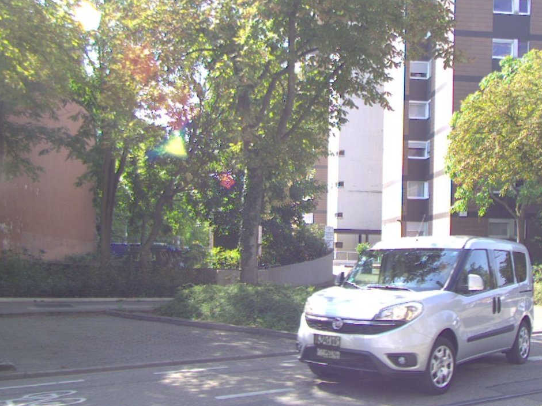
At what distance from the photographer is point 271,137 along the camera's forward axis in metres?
12.7

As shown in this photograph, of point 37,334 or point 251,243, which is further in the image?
point 251,243

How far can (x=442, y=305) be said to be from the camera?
6.31m

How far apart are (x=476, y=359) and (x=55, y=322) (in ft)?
26.7

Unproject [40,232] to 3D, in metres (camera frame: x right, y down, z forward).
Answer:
(-12.35, 1.55, 30.72)

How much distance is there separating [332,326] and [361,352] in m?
0.43

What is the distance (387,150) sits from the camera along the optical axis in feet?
144

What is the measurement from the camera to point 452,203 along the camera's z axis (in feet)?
101

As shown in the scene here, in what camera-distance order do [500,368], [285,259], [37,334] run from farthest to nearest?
[285,259] → [37,334] → [500,368]

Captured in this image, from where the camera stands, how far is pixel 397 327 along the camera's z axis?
606cm

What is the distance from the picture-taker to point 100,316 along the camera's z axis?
12.4 m

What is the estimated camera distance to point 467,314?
6.71 m

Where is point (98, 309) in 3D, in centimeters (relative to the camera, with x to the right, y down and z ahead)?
(-405, 241, 1329)

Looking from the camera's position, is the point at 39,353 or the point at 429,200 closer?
the point at 39,353

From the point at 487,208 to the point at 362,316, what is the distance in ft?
106

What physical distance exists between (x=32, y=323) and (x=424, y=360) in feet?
26.0

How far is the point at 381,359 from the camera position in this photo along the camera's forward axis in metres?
6.14

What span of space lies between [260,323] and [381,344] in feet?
16.3

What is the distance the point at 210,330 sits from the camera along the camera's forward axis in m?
10.4

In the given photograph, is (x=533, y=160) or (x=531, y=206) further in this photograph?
(x=531, y=206)

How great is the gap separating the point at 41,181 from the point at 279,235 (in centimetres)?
1358

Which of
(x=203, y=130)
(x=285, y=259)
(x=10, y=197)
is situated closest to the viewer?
(x=203, y=130)

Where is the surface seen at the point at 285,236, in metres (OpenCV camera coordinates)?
(0.72, 1.58, 26.97)
